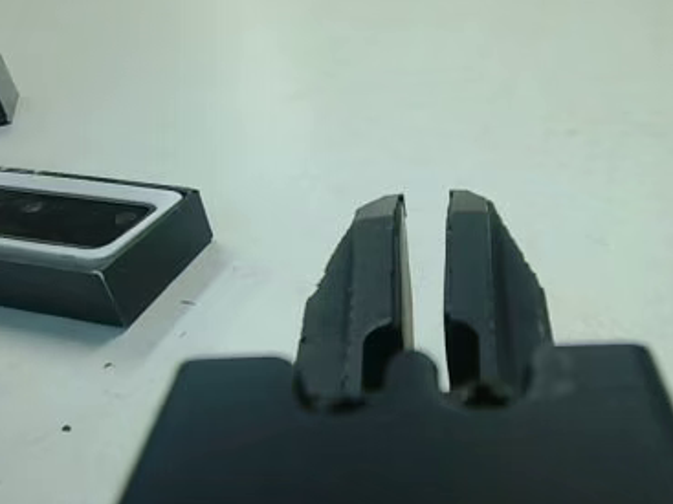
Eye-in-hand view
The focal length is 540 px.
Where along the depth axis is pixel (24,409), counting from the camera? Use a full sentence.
Relative to the camera, pixel (24,409) sits at a depth of 15.7 centimeters.
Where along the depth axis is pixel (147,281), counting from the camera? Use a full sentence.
Relative to the camera, pixel (147,281) sits at a depth of 18.3 centimeters.
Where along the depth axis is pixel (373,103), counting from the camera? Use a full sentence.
Relative to the camera, pixel (373,103) sits at a depth of 30.1 centimeters.
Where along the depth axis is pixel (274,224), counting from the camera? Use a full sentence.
Relative to the camera, pixel (274,224) sits at a depth of 21.4 centimeters.
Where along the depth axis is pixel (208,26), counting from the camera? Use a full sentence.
Relative to the camera, pixel (208,26) sits at a depth of 45.8 centimeters.
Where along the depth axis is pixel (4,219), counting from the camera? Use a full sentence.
Relative to the camera, pixel (4,219) sits at a depth of 19.6 centimeters.
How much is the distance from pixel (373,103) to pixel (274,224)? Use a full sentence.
As the crow flies, pixel (373,103) to pixel (274,224) is 12.0 centimeters.
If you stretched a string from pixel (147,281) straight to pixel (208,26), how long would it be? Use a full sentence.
Pixel (147,281) and pixel (208,26) sit about 33.8 centimeters from each other.
